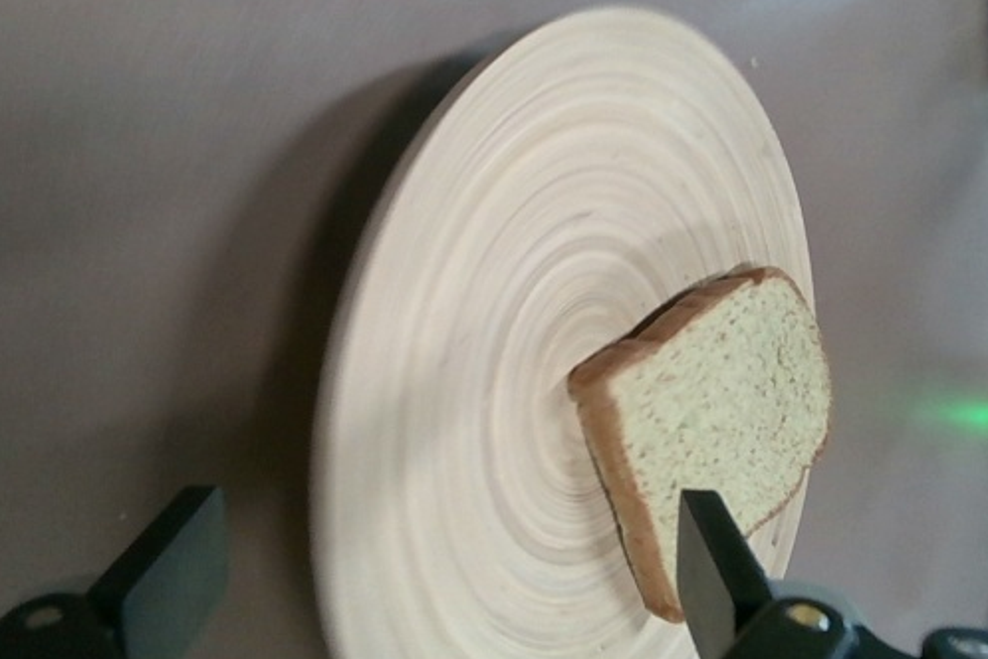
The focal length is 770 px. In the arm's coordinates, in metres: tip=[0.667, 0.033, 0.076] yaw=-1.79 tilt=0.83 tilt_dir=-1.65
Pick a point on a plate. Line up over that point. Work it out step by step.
Plate: pixel (514, 358)
Spot straight below the gripper: (321, 491)
Error right in the picture ≈ 0.096 m
Error up in the picture ≈ 0.023 m
Picture right, in the arm's axes = (cos(yaw), sin(yaw)) = (cos(-1.79), sin(-1.79)) = (-0.217, -0.976)
Picture up, in the arm's axes = (-sin(yaw), cos(yaw)) = (0.976, -0.217)
Move = error right * picture right + error up * picture up = 0.096 * (-0.217, -0.976) + 0.023 * (0.976, -0.217) = (0.002, -0.099) m
Goal = tip + move = (0.667, 0.033) + (0.002, -0.099) = (0.669, -0.066) m
Length of the move = sqrt(0.002^2 + (-0.099)^2) = 0.099 m
Lined up to begin with (within 0.02 m)? 0.099 >= 0.02, so no
